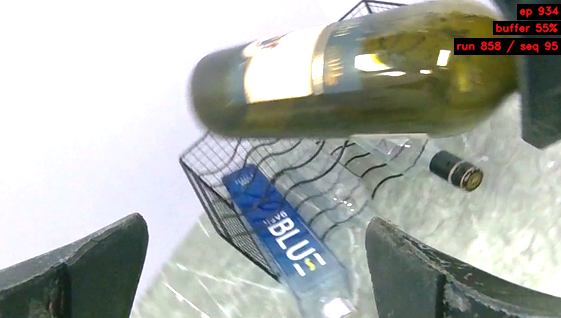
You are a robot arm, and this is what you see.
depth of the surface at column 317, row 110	8.9 inches
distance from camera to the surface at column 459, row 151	19.4 inches
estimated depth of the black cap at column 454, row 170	15.8 inches
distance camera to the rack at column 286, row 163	26.0 inches
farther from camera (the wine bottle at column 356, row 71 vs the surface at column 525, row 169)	The surface at column 525, row 169
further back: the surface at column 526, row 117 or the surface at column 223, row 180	The surface at column 223, row 180
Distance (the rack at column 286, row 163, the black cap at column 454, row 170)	12.2 inches
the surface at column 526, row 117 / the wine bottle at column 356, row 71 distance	3.3 inches
